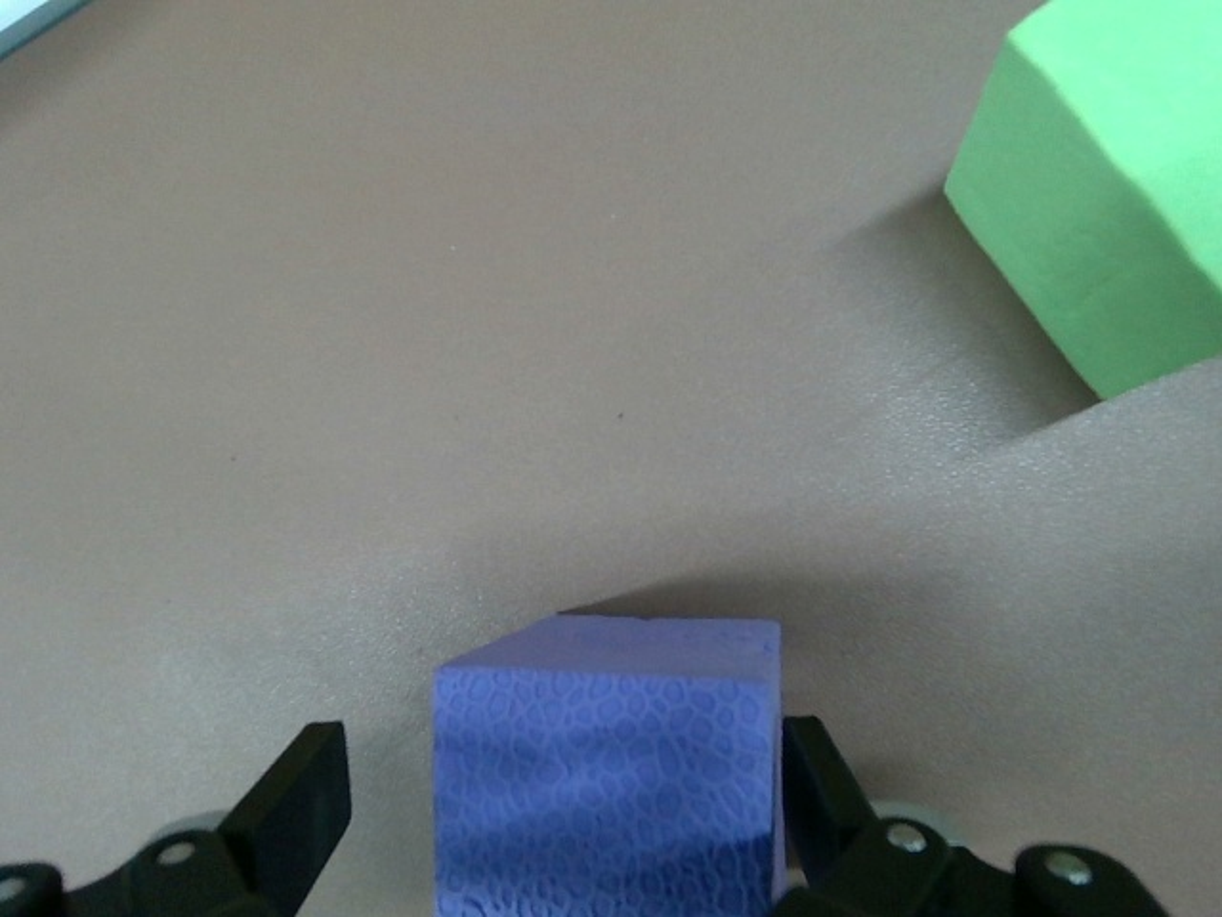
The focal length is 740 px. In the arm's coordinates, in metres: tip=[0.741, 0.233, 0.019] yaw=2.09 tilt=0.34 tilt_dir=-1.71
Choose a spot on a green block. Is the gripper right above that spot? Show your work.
Green block: at (1108, 182)
Going straight down, the gripper lands at: (566, 730)
Offset right in the image: about 0.101 m
Offset up in the image: about 0.096 m
Image right, in the arm's axes = (cos(yaw), sin(yaw)) = (cos(2.09), sin(2.09)) = (-0.496, 0.868)
Image up, in the arm's axes = (-sin(yaw), cos(yaw)) = (-0.868, -0.496)
Move = offset right * image right + offset up * image up = 0.101 * (-0.496, 0.868) + 0.096 * (-0.868, -0.496) = (-0.133, 0.040) m
New position = tip + move = (0.741, 0.233) + (-0.133, 0.040) = (0.608, 0.273) m
Length of the move = sqrt((-0.133)^2 + 0.040^2) = 0.139 m
Lined up (within 0.02 m)? 0.139 >= 0.02, so no
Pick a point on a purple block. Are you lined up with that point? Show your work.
Purple block: at (608, 767)
Going straight down, the gripper lands at: (566, 730)
Offset right in the image: about 0.021 m
Offset up in the image: about 0.007 m (measured parallel to the ground, though from here the point appears below the landing spot)
Image right, in the arm's axes = (cos(yaw), sin(yaw)) = (cos(2.09), sin(2.09)) = (-0.496, 0.868)
Image up, in the arm's axes = (-sin(yaw), cos(yaw)) = (-0.868, -0.496)
Move = offset right * image right + offset up * image up = 0.021 * (-0.496, 0.868) + 0.007 * (-0.868, -0.496) = (-0.016, 0.015) m
New position = tip + move = (0.741, 0.233) + (-0.016, 0.015) = (0.725, 0.248) m
Length of the move = sqrt((-0.016)^2 + 0.015^2) = 0.022 m
Lined up (within 0.02 m)? 0.022 >= 0.02, so no
